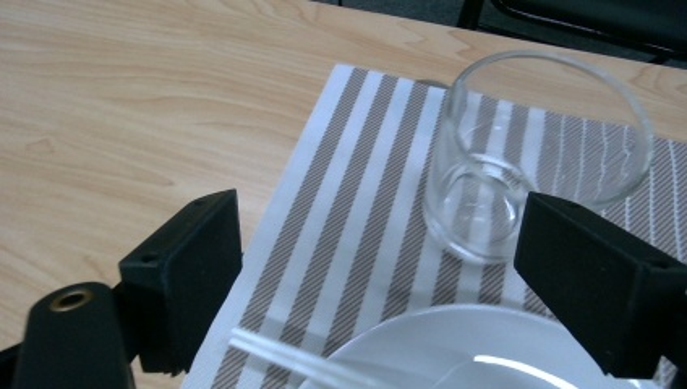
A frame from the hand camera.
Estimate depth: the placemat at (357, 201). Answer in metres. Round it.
0.21 metres or so.
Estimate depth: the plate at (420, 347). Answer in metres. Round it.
0.16 metres or so.
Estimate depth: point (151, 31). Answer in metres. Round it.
0.29 metres or so.
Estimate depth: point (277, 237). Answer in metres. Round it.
0.20 metres or so.
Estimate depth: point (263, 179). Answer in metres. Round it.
0.22 metres or so.
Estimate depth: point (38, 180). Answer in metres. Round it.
0.23 metres or so.
